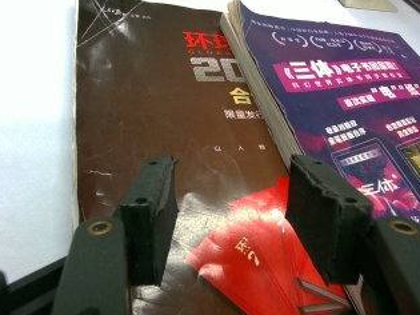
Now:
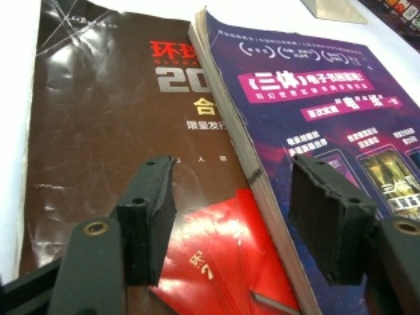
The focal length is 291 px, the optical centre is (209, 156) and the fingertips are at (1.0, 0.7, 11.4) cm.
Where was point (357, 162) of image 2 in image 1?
[398, 151]
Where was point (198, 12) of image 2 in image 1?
[230, 2]
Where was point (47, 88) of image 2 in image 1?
[89, 78]
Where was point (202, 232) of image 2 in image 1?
[246, 219]
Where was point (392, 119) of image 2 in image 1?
out of view
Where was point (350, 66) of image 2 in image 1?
[383, 54]
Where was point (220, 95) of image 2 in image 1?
[257, 84]
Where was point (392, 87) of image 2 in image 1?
out of view
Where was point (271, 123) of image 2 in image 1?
[309, 112]
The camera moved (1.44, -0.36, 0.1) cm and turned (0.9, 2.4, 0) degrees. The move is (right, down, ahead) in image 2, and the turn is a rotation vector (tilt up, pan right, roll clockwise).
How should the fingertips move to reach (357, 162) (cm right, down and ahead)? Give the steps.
Match in image 1: (398, 151)
Lens distortion: small
Without the rotation = (398, 151) rotated by (-0.9, -2.4, 0) degrees = (381, 156)
Shift in x = 381 - 357 = 24 px
Pixels from centre = 381 - 209 = 172 px
Depth = (focal length * move right - pixels from centre * move ahead) / shift = (291 * 1.44 - 172 * 0.1) / 24 = (419.04 - 17.2) / 24 = 401.84 / 24 = 16.7 cm
Right of the camera ~ 8.6 cm
Down from the camera ~ 0.3 cm
Offset = (right, down, depth) - fingertips = (8.6, 0.3, 16.7) - (1.0, 0.7, 11.4) = (7.6, -0.4, 5.3) cm
Between the fingers? no
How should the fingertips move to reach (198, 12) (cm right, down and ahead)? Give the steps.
Match in image 1: (230, 2)
Lens distortion: small
Without the rotation = (230, 2) rotated by (-0.9, -2.4, 0) degrees = (218, 8)
Shift in x = 218 - 198 = 20 px
Pixels from centre = 218 - 209 = 9 px
Depth = (focal length * move right - pixels from centre * move ahead) / shift = (291 * 1.44 - 9 * 0.1) / 20 = (419.04 - 0.9) / 20 = 418.14 / 20 = 20.9 cm
Right of the camera = (x - centre x) * depth / focal length = (198 - 209) * 20.9 / 291 = -0.8 cm
Down from the camera = (y - centre y) * depth / focal length = (12 - 156) * 20.9 / 291 = -10.3 cm
Offset = (right, down, depth) - fingertips = (-0.8, -10.3, 20.9) - (1.0, 0.7, 11.4) = (-1.8, -11.0, 9.5) cm
Between the fingers? no
